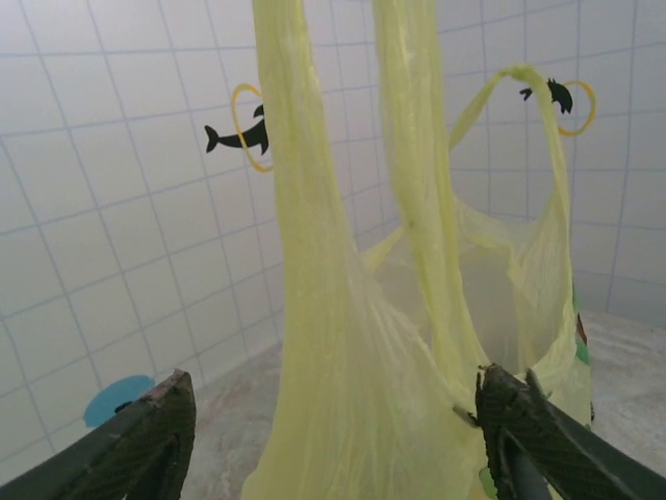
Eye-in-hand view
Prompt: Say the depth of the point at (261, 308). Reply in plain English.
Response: About 663 millimetres.

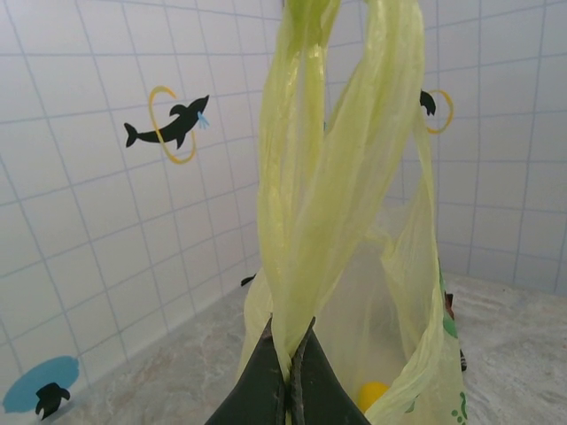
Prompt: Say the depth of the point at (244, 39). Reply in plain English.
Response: About 674 millimetres.

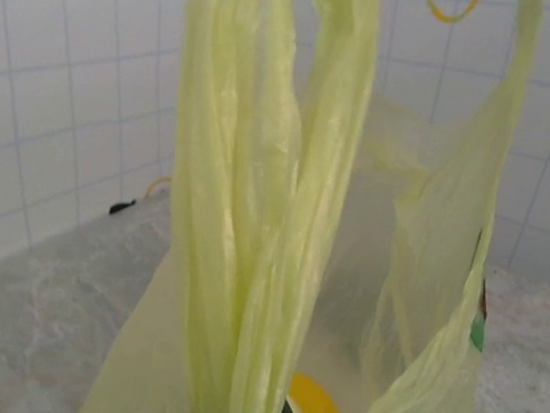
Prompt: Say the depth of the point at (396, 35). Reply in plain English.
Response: About 697 millimetres.

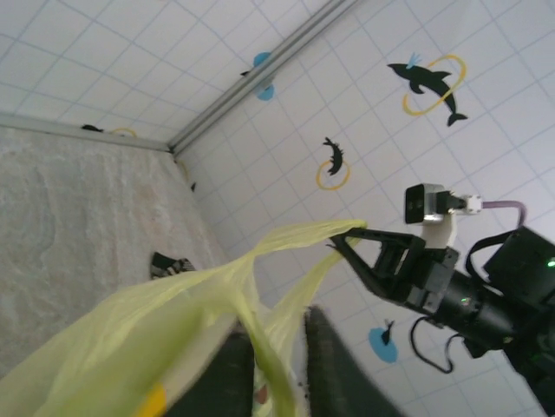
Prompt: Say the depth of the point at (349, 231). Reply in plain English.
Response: About 330 millimetres.

